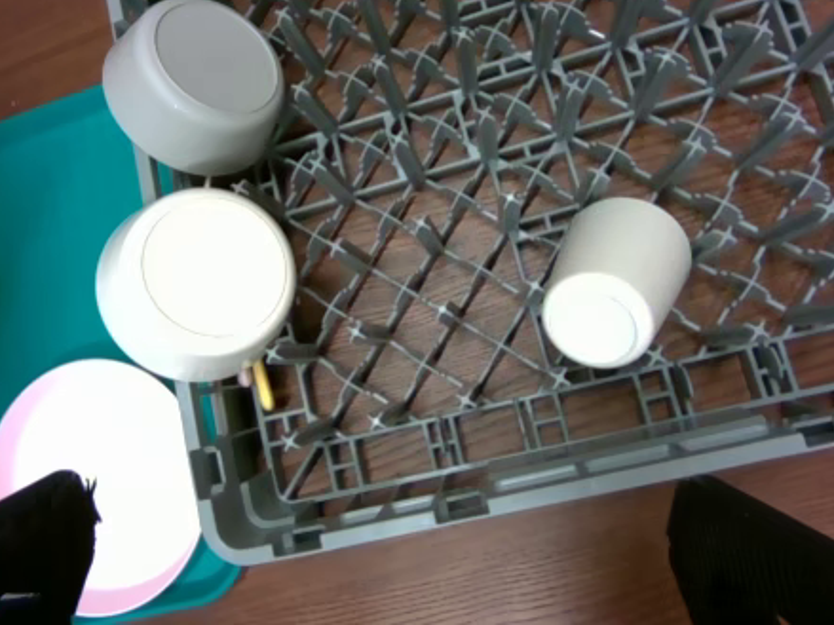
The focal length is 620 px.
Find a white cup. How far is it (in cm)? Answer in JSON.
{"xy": [192, 80], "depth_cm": 37.1}
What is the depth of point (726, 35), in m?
0.410
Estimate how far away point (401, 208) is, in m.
0.448
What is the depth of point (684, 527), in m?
0.091
